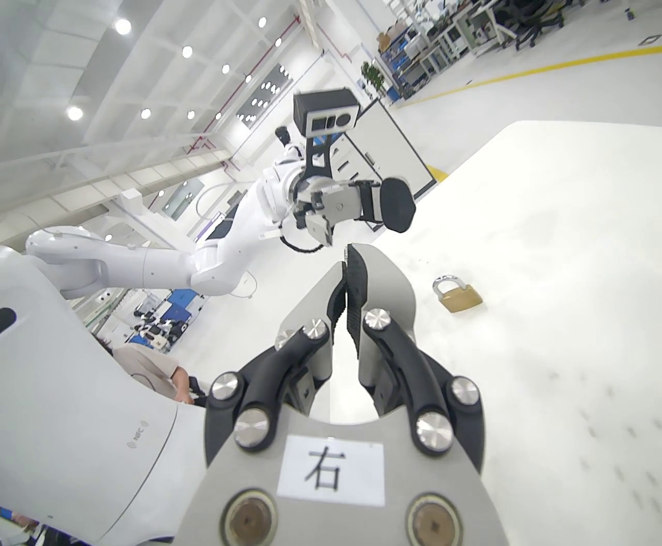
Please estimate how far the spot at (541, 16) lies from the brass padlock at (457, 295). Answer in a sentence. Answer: My estimate is 16.0 feet.
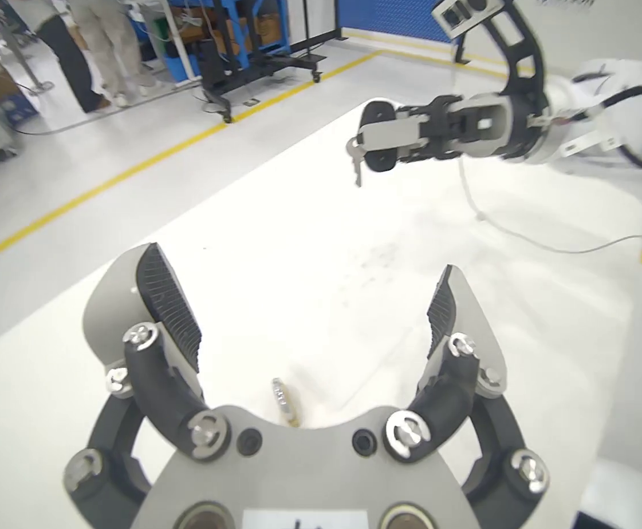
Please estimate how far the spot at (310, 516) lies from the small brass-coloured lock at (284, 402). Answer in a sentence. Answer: My estimate is 0.7 feet.
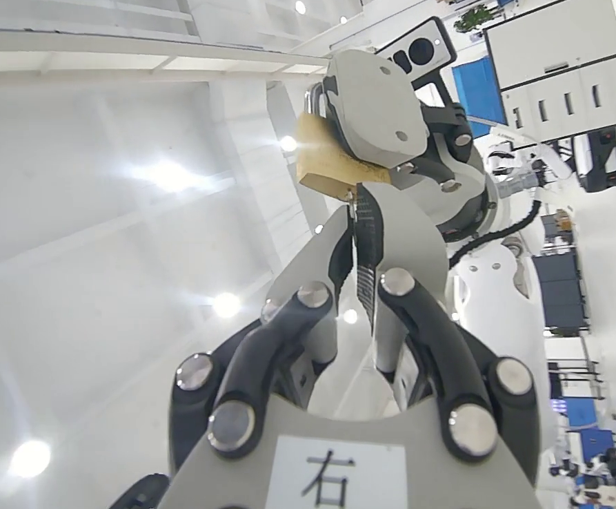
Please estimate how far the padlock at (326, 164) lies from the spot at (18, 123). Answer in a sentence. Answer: My estimate is 14.5 feet.
